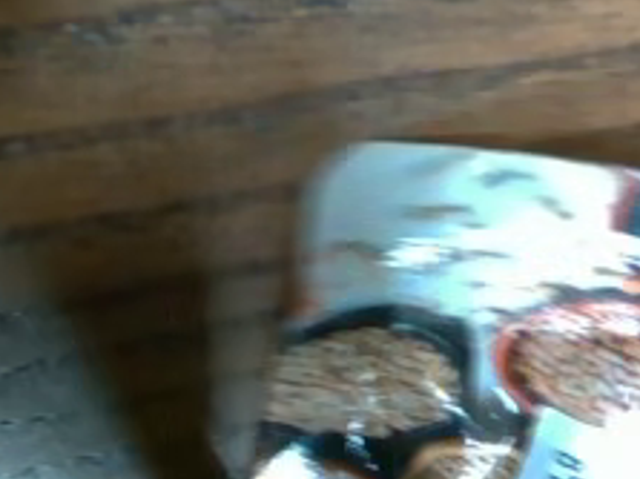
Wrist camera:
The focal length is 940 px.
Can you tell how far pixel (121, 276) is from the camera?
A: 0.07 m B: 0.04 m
A
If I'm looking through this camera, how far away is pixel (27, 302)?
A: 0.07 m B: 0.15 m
A
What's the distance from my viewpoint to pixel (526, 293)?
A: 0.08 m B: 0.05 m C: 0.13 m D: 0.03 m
A
